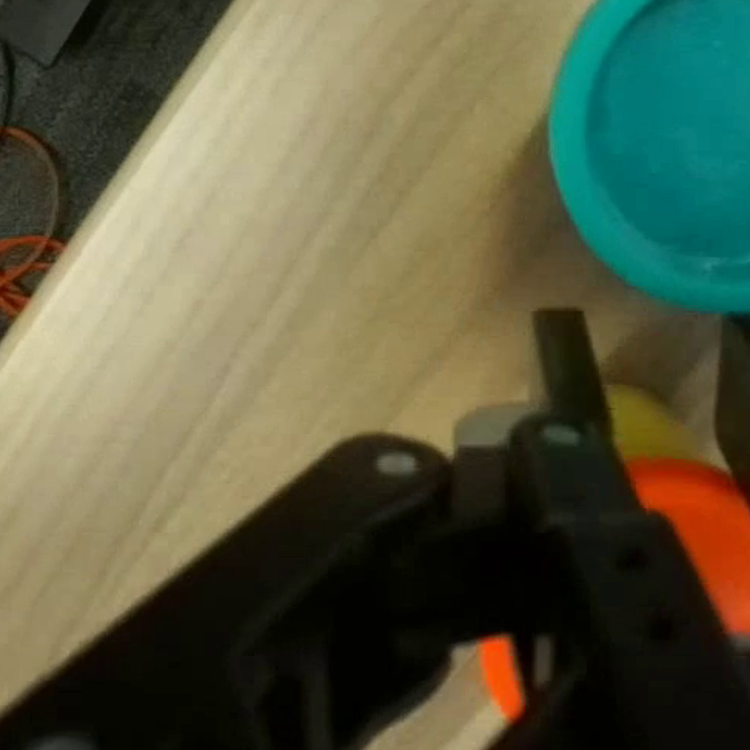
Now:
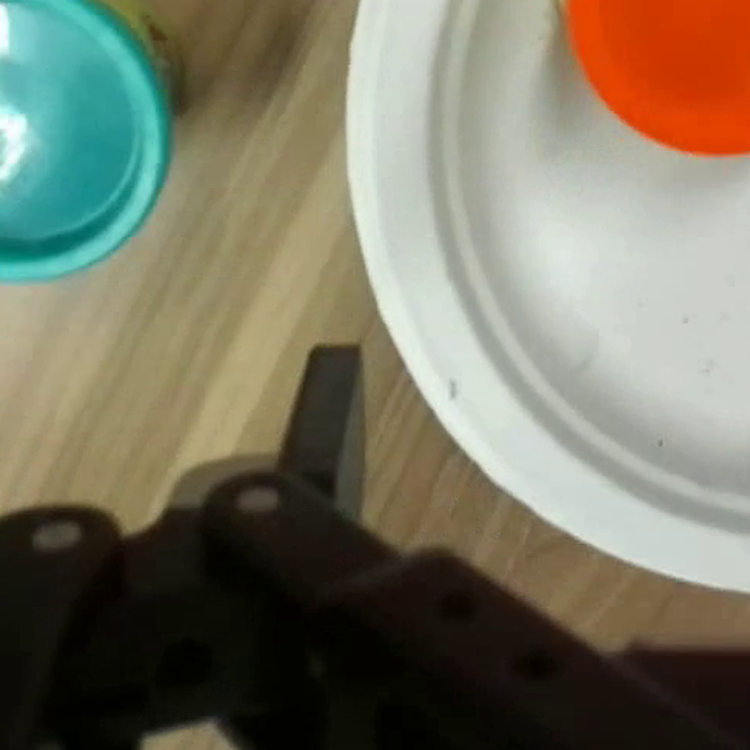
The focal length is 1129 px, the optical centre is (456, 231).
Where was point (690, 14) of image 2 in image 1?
out of view
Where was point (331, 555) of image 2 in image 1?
on the gripper
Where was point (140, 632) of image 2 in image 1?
on the gripper
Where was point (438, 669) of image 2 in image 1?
on the gripper
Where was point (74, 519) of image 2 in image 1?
on the gripper
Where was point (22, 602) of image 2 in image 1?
on the gripper
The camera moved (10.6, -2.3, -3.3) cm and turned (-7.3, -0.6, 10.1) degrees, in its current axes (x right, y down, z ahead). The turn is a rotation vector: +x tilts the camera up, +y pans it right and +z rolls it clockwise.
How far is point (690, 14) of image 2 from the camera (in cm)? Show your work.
Same point in image 1: out of view, so can't triangulate
Depth by eye ≈ 17.4 cm
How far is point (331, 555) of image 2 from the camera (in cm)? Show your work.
Same point in image 1: it moves with the camera, so can't triangulate
Depth by eye ≈ 10.4 cm
